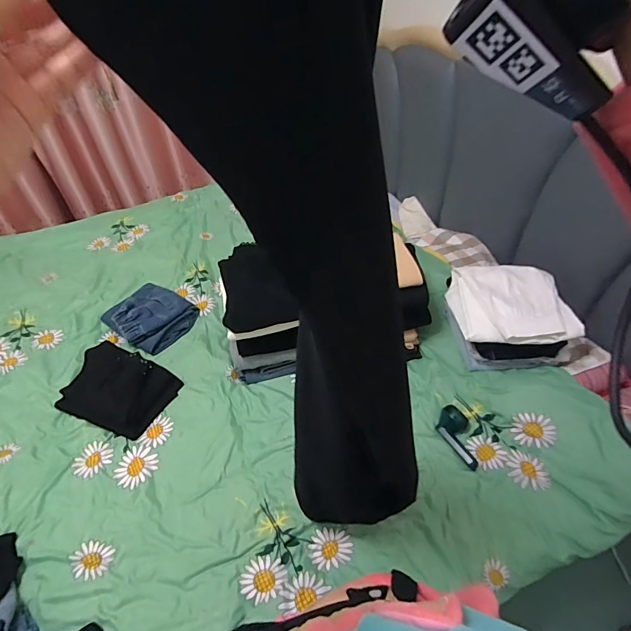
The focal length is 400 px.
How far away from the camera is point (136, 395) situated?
1.062 meters

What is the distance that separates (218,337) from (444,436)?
0.708m

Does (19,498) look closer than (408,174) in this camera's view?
Yes

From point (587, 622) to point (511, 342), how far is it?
0.932 metres

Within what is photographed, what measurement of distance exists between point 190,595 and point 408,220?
1463mm

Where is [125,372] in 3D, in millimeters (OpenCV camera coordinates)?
(-502, 151, 1061)

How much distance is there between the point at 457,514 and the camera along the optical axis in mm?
881

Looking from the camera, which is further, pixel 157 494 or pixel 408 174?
pixel 408 174

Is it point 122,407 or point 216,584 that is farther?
point 122,407

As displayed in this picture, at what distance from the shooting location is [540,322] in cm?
106.8

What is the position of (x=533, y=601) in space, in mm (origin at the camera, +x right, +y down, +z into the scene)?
(691, 906, 1272)

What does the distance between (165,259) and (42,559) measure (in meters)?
0.979

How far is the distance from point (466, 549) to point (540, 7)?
0.945 meters

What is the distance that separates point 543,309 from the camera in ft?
3.586

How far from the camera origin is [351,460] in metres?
0.576

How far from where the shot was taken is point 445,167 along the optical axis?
1520 mm

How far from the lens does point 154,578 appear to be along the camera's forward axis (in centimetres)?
80.9

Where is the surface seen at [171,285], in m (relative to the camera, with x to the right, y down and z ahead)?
(-0.505, -0.106, 1.406)

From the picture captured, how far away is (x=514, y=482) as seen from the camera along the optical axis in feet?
3.062

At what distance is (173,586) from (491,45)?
3.213 ft

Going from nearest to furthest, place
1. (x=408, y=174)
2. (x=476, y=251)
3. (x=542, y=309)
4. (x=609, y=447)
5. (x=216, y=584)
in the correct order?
1. (x=216, y=584)
2. (x=609, y=447)
3. (x=542, y=309)
4. (x=476, y=251)
5. (x=408, y=174)

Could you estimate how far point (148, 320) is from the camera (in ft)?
4.048

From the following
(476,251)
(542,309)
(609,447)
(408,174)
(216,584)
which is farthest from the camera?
(408,174)
